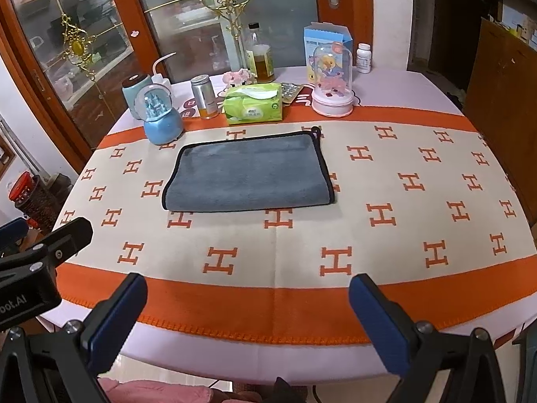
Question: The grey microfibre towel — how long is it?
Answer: 30.2 cm.

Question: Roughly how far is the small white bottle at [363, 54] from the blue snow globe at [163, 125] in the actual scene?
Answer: 67.1 cm.

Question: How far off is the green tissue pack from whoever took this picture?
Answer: 52.3 cm.

